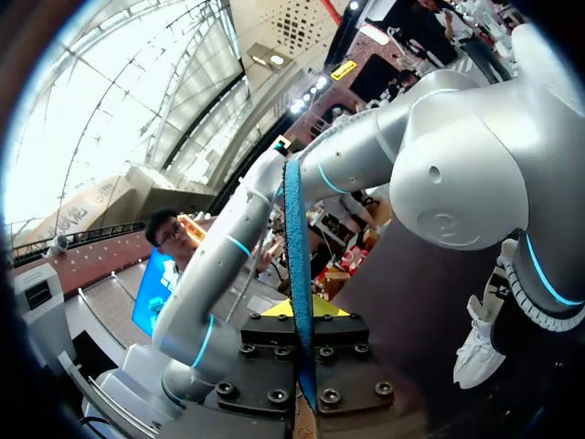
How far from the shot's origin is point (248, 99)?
5606 millimetres

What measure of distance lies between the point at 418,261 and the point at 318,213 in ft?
7.10

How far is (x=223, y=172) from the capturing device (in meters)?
6.75

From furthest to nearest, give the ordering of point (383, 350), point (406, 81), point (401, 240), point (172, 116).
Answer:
point (172, 116) > point (406, 81) > point (401, 240) > point (383, 350)

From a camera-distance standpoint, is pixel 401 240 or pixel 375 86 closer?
pixel 401 240

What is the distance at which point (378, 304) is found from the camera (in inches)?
24.52

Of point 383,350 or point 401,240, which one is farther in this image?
point 401,240

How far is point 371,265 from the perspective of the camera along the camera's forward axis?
83.1 cm

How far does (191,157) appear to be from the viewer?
5.60m

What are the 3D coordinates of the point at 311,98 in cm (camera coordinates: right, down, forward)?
(19.7, -467.8, 601.3)

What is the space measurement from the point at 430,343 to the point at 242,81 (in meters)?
7.50

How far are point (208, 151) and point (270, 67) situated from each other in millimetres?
3786

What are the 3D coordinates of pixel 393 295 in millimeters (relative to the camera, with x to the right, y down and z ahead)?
(304, 246, 588)

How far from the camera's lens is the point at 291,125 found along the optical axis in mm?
6910

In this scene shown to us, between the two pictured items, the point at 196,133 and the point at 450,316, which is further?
the point at 196,133

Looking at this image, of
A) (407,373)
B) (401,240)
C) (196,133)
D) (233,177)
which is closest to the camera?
(407,373)

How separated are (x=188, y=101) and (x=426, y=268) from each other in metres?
6.50

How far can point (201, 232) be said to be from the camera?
4.60m

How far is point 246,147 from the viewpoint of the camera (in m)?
7.13

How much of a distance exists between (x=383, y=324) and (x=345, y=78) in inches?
275.18

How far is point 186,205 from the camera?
5.91 metres

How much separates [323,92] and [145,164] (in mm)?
6299

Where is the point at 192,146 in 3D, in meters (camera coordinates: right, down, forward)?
(-3.864, -2.661, 5.344)
